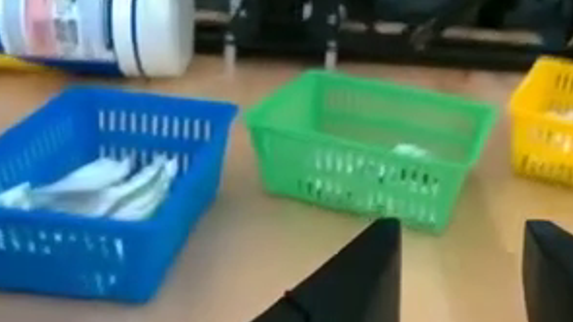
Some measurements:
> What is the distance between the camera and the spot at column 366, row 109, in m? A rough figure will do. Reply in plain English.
The camera is separated from the spot at column 366, row 109 by 0.48 m.
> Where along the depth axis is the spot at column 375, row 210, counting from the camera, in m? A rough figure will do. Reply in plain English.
Seen from the camera, the spot at column 375, row 210 lies at a depth of 0.41 m.
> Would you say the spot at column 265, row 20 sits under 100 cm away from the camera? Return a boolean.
True
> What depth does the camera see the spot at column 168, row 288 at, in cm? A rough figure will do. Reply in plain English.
The distance from the camera to the spot at column 168, row 288 is 35 cm.
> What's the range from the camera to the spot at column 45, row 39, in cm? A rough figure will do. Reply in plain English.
From the lens, the spot at column 45, row 39 is about 58 cm away.
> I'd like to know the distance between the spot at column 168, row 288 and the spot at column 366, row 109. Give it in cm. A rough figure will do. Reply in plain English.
A straight line from the spot at column 168, row 288 to the spot at column 366, row 109 would be 20 cm long.
